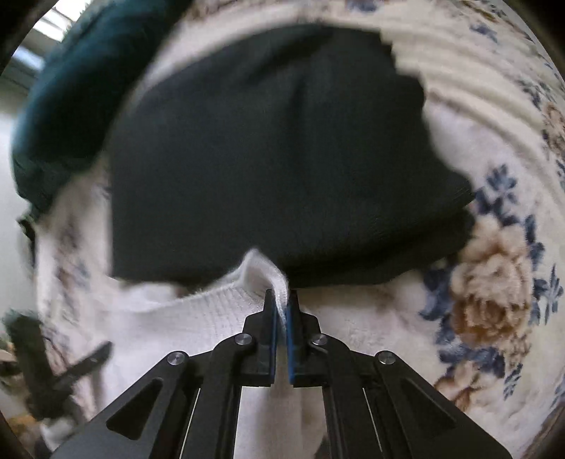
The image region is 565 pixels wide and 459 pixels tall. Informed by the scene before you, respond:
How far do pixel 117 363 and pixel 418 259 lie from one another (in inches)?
12.58

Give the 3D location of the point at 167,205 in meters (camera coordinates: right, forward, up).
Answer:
(-0.080, 0.140, 0.025)

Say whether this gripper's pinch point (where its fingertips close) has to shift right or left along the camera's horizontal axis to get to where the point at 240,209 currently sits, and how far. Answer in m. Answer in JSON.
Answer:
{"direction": "left", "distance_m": 0.024}

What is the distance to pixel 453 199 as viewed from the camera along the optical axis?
9.5 cm

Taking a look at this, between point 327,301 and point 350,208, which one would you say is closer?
point 350,208

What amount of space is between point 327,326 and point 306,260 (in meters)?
0.058

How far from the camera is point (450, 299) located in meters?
0.122

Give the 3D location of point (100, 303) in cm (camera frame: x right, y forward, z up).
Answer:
(-22.3, 19.4, -7.8)

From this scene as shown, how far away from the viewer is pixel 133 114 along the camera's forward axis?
16.3 cm

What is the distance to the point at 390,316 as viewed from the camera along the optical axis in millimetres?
134

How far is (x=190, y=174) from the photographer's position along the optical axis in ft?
0.450

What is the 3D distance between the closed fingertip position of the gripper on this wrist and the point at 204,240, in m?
0.061

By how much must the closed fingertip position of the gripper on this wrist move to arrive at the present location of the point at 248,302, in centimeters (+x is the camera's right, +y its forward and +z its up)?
(-2.1, 0.6, -0.3)

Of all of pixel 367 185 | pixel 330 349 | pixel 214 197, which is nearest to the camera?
pixel 330 349

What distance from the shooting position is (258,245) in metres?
0.124

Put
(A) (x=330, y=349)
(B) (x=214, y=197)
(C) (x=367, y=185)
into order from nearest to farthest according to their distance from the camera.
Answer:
(A) (x=330, y=349) → (C) (x=367, y=185) → (B) (x=214, y=197)

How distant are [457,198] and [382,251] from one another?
0.058 metres

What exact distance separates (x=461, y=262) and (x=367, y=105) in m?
0.131

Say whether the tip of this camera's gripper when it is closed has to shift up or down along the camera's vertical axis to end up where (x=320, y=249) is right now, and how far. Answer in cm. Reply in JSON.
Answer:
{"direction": "up", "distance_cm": 3.2}

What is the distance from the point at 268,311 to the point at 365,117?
123 mm

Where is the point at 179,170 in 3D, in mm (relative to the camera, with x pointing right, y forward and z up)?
(-73, 140, 51)

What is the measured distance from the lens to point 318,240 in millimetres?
115

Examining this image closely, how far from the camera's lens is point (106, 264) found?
194 millimetres

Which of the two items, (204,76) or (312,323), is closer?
(312,323)

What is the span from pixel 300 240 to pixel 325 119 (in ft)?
0.249

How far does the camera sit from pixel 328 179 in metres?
0.115

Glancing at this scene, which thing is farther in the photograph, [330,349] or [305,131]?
[305,131]
